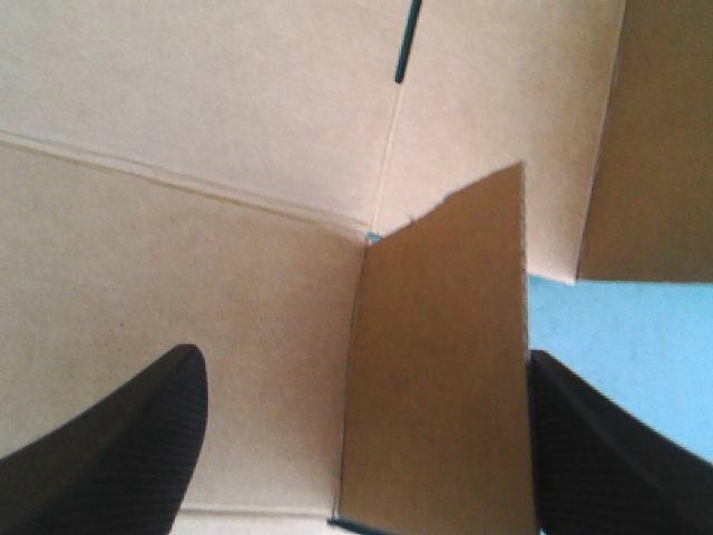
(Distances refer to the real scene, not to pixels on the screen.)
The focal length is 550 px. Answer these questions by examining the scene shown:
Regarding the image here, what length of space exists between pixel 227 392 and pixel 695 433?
9.81 inches

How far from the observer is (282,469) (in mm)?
201

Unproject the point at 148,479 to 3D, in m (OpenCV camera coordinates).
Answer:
(-0.034, 0.040, 0.092)

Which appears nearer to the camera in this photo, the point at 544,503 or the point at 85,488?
the point at 85,488

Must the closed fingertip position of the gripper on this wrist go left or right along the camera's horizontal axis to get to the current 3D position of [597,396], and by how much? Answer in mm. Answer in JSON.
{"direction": "right", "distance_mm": 42}

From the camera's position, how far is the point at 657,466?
7.7cm

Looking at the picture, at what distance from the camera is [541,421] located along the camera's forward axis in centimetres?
10.6

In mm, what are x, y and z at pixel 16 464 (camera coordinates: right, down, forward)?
(-45, 30, 74)

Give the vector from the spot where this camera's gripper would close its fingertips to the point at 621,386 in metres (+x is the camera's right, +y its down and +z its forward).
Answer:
(0.129, 0.039, 0.149)

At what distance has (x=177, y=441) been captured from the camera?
0.104 meters

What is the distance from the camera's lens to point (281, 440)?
200mm

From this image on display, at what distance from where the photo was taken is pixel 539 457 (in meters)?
0.107

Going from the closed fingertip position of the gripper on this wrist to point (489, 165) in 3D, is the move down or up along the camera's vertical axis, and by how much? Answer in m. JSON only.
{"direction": "up", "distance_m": 0.066}

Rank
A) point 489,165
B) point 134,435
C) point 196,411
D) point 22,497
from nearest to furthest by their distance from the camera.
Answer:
point 22,497 → point 134,435 → point 196,411 → point 489,165

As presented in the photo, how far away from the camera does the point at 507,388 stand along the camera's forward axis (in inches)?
4.65

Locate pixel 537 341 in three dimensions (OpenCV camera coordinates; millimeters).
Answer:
(83, 45, 252)

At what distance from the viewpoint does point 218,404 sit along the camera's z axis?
0.630ft

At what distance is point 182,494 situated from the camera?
0.109 m

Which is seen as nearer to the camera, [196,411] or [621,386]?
[196,411]

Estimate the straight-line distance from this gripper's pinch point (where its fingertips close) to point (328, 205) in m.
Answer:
0.102

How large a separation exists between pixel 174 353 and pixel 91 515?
0.042 meters

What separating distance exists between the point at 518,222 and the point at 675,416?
227mm

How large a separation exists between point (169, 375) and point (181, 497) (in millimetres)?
26

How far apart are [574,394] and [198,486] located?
14.1 cm

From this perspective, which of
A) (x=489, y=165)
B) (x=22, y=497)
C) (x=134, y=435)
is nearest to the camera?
(x=22, y=497)

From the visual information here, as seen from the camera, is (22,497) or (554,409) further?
(554,409)

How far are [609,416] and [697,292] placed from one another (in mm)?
249
